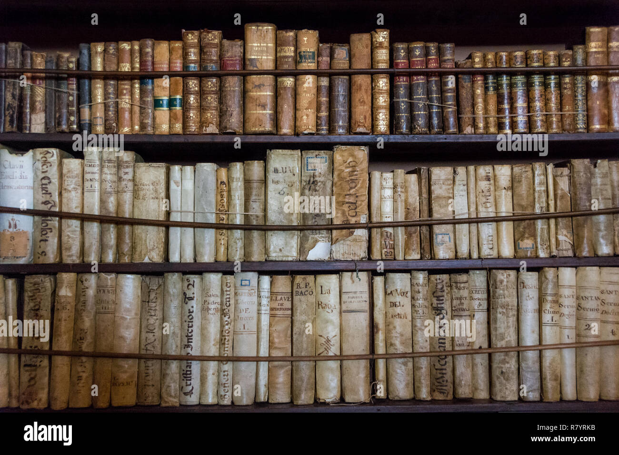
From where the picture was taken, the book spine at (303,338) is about 81.6 cm away.
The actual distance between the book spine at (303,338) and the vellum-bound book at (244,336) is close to 9.4 cm.
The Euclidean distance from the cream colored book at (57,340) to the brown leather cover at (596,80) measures 95.1 cm.
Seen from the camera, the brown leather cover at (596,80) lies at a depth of 81.6 cm.
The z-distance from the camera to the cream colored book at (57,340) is 78.8 cm.
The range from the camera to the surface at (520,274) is 82.0 cm.
